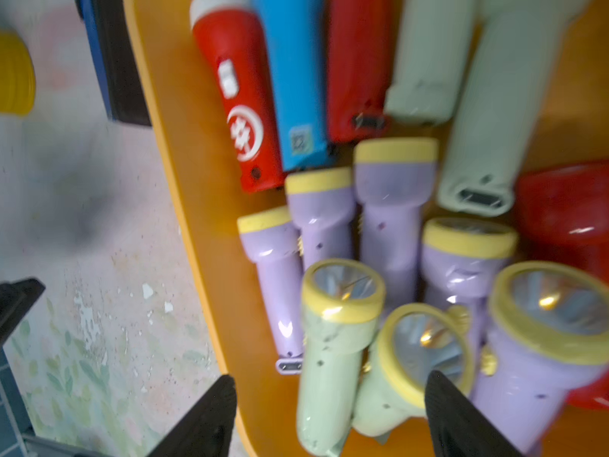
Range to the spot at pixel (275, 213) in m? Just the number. 0.183
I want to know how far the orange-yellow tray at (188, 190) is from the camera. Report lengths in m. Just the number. 0.179
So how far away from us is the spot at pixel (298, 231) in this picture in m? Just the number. 0.186
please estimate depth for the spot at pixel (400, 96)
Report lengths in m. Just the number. 0.138
